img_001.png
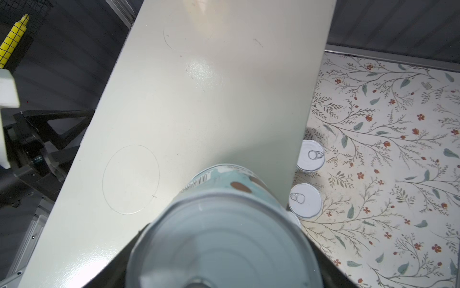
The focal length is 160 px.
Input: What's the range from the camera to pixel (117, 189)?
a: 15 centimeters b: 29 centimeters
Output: a
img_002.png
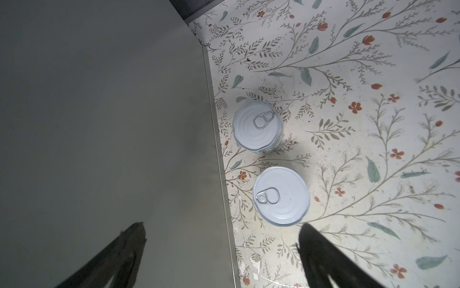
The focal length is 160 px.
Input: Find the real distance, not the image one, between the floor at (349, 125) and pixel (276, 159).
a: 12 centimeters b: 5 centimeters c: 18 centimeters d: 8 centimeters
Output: a
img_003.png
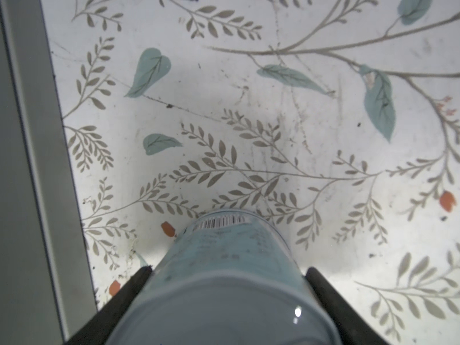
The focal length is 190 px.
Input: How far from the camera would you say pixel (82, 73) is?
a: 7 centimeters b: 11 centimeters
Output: b
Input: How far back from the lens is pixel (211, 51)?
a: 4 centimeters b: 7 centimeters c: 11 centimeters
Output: c
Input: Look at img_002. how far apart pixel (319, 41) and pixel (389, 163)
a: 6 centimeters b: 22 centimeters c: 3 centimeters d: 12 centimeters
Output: b
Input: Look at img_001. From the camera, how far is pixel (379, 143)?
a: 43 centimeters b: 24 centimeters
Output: a
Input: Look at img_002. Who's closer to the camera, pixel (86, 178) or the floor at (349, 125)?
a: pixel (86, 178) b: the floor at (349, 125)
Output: a
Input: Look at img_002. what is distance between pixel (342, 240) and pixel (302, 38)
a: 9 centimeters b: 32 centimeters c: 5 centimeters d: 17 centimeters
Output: b
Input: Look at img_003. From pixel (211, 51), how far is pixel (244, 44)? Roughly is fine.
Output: 2 centimeters
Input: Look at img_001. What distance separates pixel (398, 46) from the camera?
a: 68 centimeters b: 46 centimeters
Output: b
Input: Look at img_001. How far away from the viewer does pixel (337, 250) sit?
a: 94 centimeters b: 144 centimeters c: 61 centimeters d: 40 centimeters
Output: d
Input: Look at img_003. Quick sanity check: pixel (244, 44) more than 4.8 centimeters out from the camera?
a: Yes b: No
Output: a
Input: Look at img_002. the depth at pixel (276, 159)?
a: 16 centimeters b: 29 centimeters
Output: b
